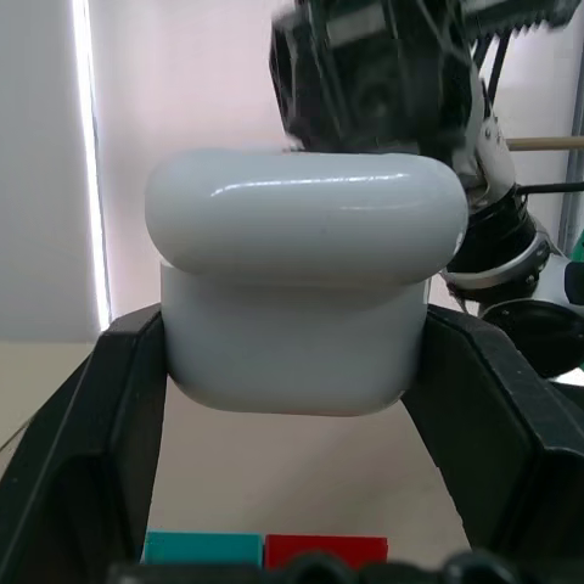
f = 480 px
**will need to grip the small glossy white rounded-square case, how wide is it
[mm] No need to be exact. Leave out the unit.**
48

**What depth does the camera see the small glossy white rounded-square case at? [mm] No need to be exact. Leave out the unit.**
77

